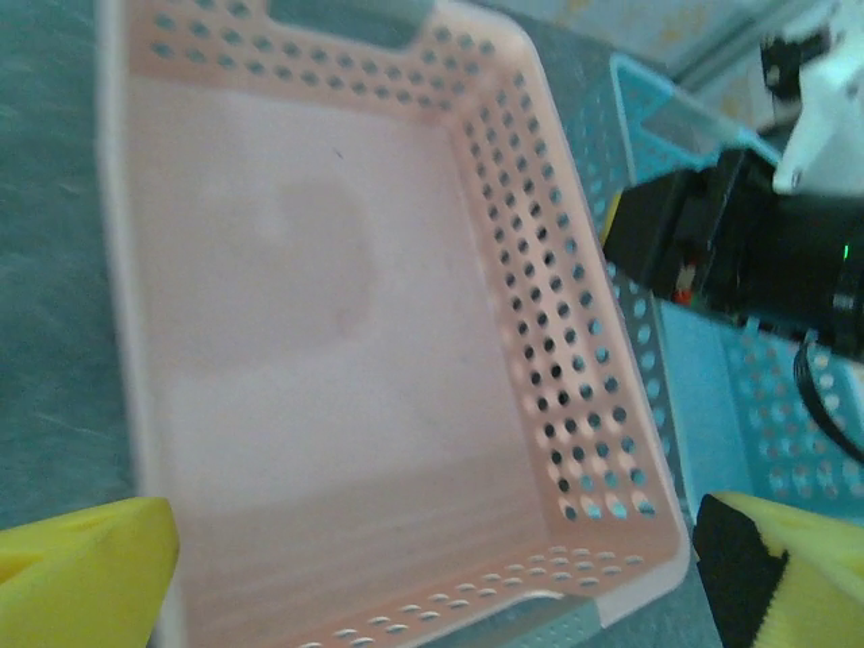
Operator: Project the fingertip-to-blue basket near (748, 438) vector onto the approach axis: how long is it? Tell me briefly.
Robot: That'd be 0.268 meters.
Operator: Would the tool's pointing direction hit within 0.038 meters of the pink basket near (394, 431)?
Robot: no
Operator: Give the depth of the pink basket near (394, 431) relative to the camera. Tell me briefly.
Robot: It's 0.268 meters away.
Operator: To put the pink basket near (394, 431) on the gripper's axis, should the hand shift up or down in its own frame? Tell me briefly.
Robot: It's down.
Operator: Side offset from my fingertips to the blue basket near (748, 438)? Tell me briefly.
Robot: That's 0.248 meters right.
